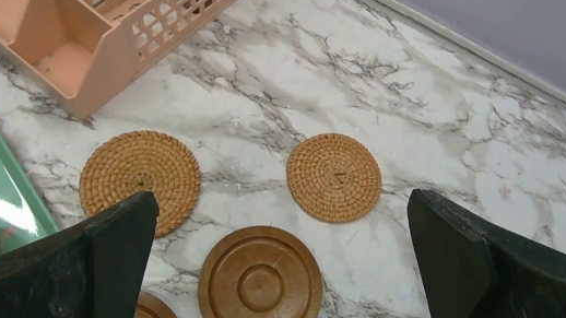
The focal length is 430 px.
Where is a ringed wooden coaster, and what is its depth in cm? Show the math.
Pixel: (260, 287)
Edges: (198, 290), (321, 290)
Span in pixels = 321 - 198 = 123 px
Real span ≈ 10.8 cm
Distance = focal length × real span / span in pixels = 430 × 10.8 / 123 = 37.8 cm
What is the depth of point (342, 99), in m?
0.490
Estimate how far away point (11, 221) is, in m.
0.362
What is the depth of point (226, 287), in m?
0.372
